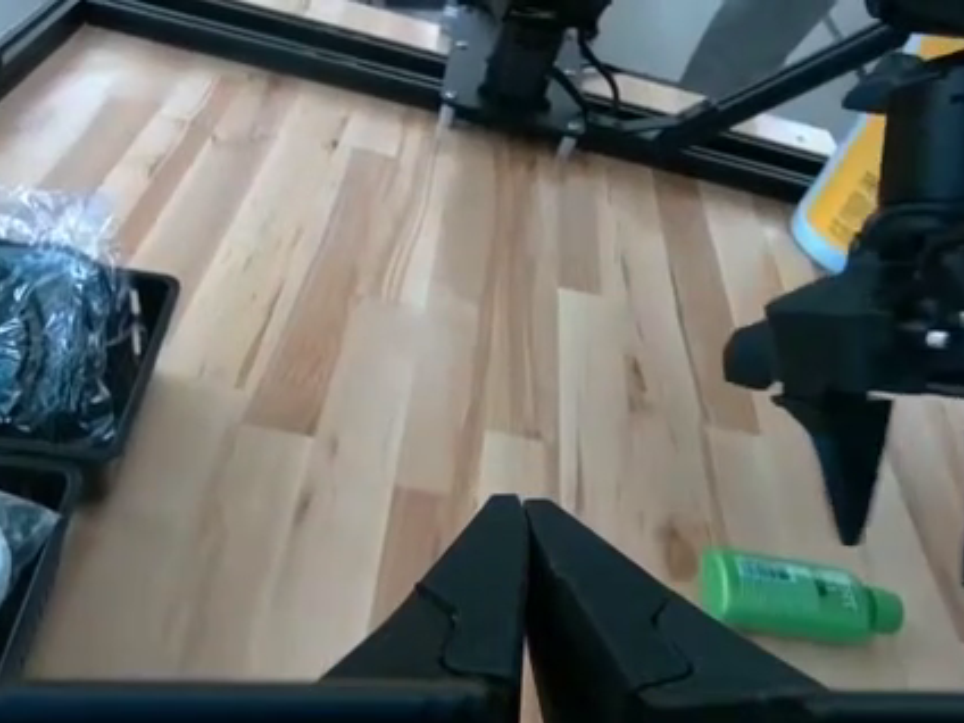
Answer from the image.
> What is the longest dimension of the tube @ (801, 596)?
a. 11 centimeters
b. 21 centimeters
a.
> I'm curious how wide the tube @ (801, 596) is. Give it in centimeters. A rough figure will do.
4 centimeters
